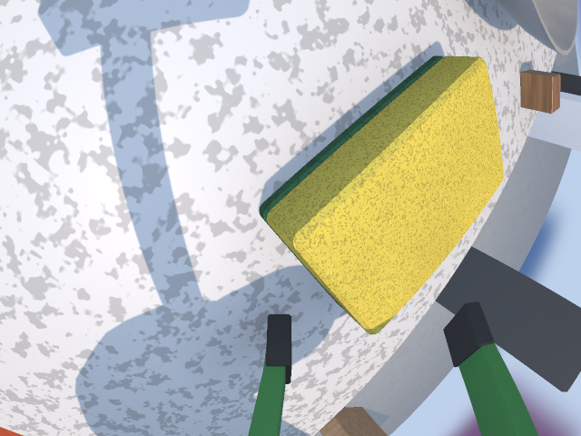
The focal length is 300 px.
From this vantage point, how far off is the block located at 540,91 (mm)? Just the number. 155
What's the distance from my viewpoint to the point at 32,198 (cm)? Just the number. 7
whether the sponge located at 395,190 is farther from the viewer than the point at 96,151 yes
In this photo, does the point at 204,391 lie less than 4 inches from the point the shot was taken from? no
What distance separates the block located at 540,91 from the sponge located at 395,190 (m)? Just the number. 0.19
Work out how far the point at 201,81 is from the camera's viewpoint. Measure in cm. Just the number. 8
